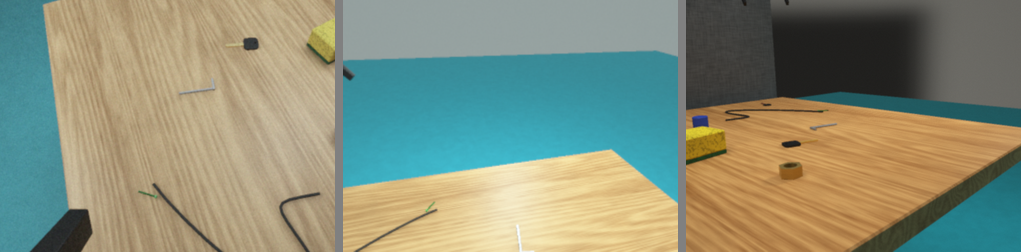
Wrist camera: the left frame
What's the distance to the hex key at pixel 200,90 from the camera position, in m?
Its depth is about 0.412 meters.

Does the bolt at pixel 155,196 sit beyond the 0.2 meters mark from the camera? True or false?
True

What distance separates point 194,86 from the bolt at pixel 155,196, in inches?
approx 7.4 inches

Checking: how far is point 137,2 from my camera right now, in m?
Around 0.549 meters.

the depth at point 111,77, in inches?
Approximately 18.3 inches.

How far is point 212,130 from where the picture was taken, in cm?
Depth: 37.8 centimeters.

